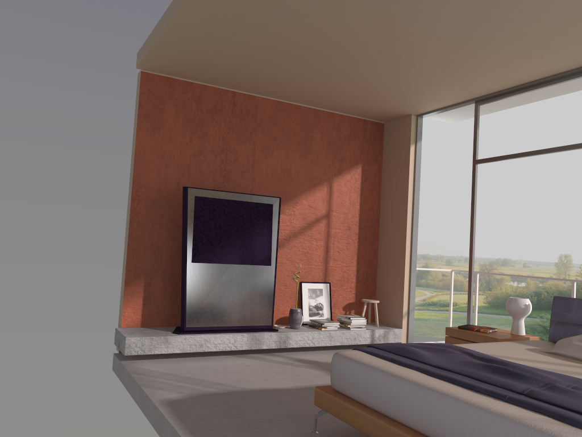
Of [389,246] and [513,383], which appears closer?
[513,383]

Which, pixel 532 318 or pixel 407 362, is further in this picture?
pixel 532 318

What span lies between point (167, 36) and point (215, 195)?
175 cm

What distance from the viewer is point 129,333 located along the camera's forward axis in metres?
5.20

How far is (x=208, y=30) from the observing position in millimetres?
4547

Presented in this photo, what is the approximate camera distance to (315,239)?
6.74 meters

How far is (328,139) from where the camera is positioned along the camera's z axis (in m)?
6.88

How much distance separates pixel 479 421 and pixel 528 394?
355 millimetres

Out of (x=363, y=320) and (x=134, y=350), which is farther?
(x=363, y=320)

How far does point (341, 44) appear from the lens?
4.69m

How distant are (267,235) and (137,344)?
6.12 ft

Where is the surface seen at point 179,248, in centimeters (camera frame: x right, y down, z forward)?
(-130, 35, 585)

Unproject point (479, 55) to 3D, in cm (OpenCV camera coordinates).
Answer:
(178, -154, 475)

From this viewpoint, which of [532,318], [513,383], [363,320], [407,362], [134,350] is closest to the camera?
[513,383]

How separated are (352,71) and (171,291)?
10.4 feet

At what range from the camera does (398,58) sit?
493cm

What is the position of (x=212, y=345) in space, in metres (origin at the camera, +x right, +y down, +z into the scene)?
(-0.84, 1.36, 5.41)

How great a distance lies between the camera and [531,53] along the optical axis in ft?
15.2

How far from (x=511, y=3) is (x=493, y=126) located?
20.7 m

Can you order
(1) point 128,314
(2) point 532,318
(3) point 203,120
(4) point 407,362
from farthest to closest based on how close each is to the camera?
(2) point 532,318, (3) point 203,120, (1) point 128,314, (4) point 407,362

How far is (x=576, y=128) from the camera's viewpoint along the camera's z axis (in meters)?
22.2

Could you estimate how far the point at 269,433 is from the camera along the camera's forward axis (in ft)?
11.0

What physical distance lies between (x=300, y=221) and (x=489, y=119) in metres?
19.1
